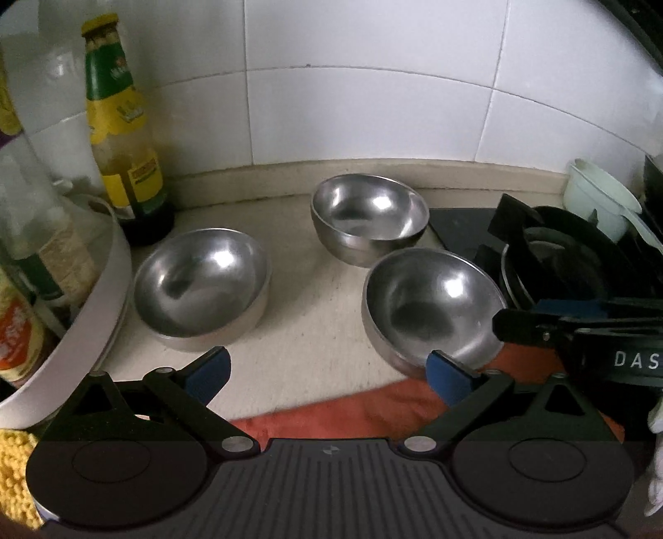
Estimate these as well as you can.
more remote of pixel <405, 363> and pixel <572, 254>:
pixel <572, 254>
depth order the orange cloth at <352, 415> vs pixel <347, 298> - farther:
pixel <347, 298>
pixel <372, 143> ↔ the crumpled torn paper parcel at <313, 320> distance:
not in view
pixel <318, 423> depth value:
192 mm
